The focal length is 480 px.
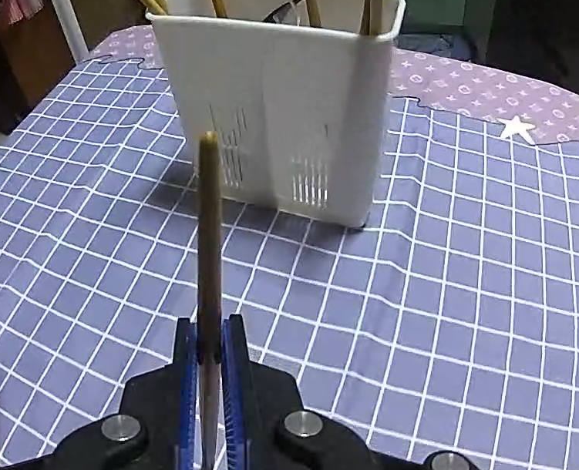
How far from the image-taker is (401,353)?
0.937ft

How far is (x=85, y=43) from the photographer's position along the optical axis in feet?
3.972

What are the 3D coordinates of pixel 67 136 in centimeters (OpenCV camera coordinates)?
(-21.8, -9.8, 42.7)

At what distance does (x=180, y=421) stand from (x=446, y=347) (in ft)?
0.775

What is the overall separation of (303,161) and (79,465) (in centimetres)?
25.5

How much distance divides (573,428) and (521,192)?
0.631 feet

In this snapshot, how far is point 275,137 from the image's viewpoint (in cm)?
29.4

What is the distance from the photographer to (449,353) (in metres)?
0.283

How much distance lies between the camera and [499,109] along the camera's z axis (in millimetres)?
425

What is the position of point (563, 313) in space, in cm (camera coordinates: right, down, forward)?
(19.7, 5.5, 29.3)

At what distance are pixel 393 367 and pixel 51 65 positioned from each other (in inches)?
56.68

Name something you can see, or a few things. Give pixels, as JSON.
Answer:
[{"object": "dark chopstick", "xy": [207, 213]}]

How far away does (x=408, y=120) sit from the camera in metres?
0.412

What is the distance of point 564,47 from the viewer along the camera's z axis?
3.210 feet

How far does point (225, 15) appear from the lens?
0.286 metres

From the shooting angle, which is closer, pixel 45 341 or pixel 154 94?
pixel 45 341

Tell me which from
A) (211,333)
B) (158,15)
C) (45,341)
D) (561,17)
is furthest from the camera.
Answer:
(561,17)

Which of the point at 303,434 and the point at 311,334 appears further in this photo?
the point at 311,334
